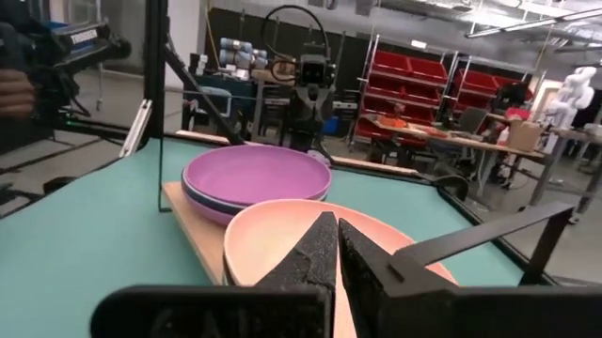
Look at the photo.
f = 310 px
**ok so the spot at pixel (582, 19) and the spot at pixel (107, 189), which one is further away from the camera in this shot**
The spot at pixel (582, 19)

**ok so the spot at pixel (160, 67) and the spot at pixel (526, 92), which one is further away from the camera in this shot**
The spot at pixel (526, 92)

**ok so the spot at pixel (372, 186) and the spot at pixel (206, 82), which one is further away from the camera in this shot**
The spot at pixel (206, 82)

